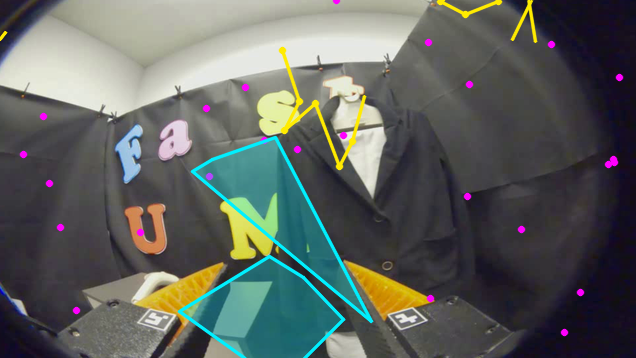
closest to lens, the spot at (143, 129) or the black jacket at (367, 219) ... black jacket at (367, 219)
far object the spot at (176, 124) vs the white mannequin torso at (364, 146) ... spot at (176, 124)
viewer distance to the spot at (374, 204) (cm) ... 45.9
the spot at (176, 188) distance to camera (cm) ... 83.4
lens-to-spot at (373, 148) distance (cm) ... 50.5
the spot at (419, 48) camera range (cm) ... 63.7
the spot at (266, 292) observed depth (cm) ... 48.3
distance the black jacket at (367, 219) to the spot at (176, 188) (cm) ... 85.0
